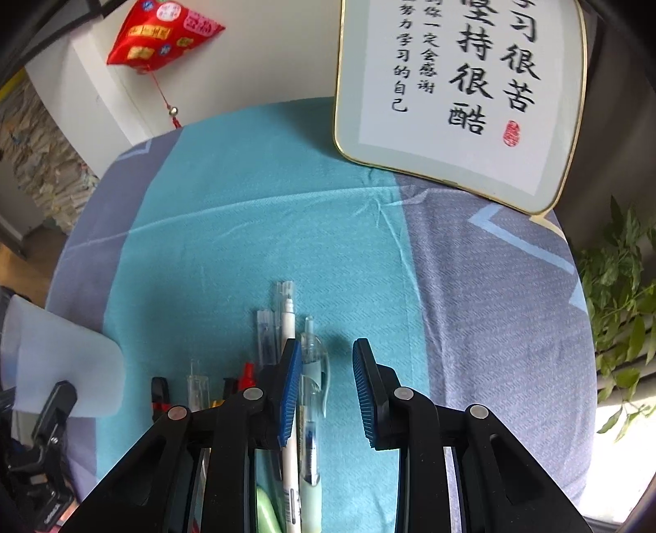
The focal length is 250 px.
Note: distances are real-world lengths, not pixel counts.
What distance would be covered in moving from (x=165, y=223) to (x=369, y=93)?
19.7 cm

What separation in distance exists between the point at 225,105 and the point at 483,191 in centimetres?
52.1

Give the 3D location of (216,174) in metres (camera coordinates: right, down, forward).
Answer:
(-0.102, -0.086, 0.209)

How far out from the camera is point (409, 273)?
0.479 feet

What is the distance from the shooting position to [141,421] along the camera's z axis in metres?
0.11

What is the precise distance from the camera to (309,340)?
12.8 centimetres

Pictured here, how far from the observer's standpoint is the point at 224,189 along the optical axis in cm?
19.7

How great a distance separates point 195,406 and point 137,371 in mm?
61

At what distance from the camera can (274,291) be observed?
0.490 ft

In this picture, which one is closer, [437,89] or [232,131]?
[437,89]

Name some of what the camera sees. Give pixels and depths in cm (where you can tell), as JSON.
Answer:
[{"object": "cup", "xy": [61, 357]}, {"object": "white pen", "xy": [287, 324], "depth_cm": 13.2}, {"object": "green plant", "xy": [616, 287]}, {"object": "clear pale-green pen", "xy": [311, 382]}, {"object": "framed calligraphy board", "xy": [460, 94], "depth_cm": 12.9}]

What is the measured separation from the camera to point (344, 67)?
0.14 m

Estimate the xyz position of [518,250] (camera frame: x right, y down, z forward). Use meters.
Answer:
(0.137, -0.014, 0.145)

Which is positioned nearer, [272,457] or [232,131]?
[272,457]

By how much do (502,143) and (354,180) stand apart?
11.9 cm

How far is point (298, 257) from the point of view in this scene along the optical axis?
0.16 meters

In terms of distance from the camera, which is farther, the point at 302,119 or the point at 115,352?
the point at 302,119

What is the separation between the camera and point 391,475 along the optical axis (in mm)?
95
